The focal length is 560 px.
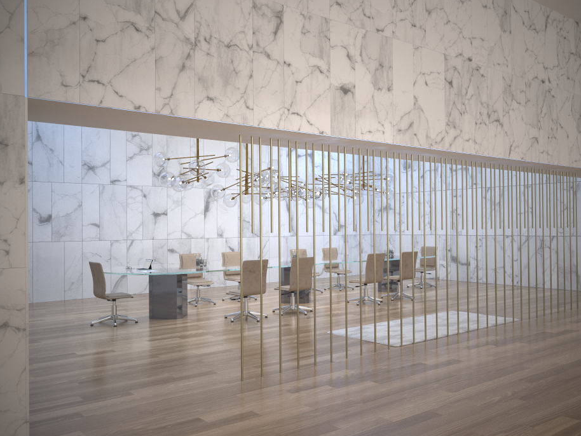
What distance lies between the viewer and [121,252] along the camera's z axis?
12.8 m

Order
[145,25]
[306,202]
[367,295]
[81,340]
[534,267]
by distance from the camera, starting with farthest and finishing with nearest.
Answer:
1. [534,267]
2. [367,295]
3. [81,340]
4. [306,202]
5. [145,25]

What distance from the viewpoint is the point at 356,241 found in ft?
57.2

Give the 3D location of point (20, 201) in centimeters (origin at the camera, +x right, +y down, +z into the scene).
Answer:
(-196, -12, 412)

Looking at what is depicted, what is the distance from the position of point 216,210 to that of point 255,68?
9166 mm

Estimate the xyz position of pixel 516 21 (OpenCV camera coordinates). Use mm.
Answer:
(3376, -2939, 8389)

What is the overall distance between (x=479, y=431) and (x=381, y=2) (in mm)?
4757

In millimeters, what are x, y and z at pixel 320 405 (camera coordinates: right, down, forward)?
(259, 1603, 4811)

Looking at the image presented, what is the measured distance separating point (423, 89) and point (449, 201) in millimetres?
9028

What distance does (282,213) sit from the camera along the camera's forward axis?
1569cm

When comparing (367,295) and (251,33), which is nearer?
(251,33)

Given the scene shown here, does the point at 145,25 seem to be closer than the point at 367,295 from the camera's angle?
Yes

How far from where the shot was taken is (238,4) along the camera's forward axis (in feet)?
17.5

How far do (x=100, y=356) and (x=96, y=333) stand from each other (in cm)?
155

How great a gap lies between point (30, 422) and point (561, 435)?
13.3 feet

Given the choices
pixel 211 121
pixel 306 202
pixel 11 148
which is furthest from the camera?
pixel 306 202

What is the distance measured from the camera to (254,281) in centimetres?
918

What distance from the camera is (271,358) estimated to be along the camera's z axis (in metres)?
6.55

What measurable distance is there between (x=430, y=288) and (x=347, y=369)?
7.98 m

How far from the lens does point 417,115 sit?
692cm

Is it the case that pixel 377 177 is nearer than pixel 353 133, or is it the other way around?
pixel 353 133

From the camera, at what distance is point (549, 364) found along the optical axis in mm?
6102

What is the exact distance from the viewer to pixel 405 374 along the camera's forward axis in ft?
18.9
